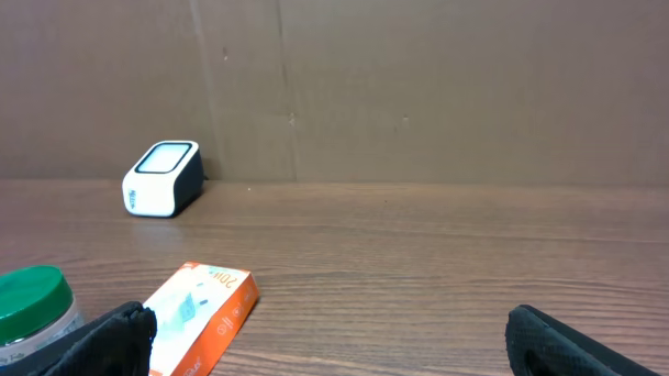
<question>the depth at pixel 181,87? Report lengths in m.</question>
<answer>I'd say 0.629 m.</answer>
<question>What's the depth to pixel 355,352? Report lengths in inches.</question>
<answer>Roughly 12.2 in from the viewpoint.</answer>
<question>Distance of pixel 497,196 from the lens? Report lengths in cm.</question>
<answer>Pixel 497,196 sits about 56.9 cm away.</answer>
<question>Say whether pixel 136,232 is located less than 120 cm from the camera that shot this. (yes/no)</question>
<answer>Yes</answer>
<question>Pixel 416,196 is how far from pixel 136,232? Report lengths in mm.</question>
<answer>roughly 434 mm</answer>
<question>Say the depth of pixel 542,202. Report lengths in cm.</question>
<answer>It's about 54.2 cm away.</answer>
